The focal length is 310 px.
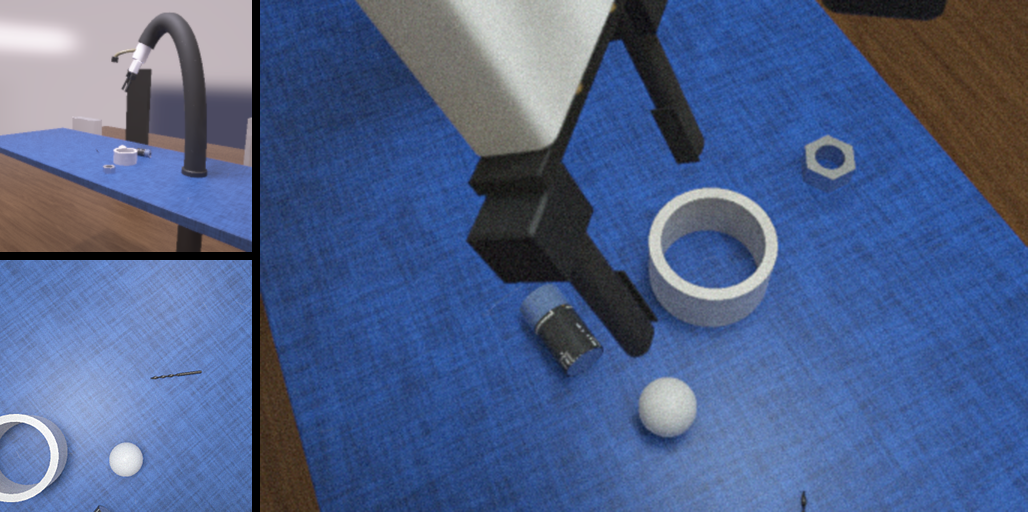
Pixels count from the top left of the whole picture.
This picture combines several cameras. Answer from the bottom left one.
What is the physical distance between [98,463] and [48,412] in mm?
88

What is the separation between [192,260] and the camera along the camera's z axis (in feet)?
1.354

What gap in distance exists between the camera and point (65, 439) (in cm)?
38.7

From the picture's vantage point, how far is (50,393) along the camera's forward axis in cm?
39.4

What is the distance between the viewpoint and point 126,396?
0.392 meters

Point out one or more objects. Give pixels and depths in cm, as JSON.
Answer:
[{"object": "ball", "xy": [126, 459], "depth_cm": 34.4}]

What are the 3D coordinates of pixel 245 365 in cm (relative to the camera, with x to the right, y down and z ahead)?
(16.0, -2.8, 39.5)

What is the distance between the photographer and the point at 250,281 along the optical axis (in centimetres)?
40.8

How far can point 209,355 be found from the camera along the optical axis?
397mm

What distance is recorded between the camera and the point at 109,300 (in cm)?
40.7

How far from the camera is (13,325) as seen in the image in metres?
0.405

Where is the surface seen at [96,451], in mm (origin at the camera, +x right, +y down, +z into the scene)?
(-36, 82, 385)

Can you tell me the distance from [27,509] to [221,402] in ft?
0.896
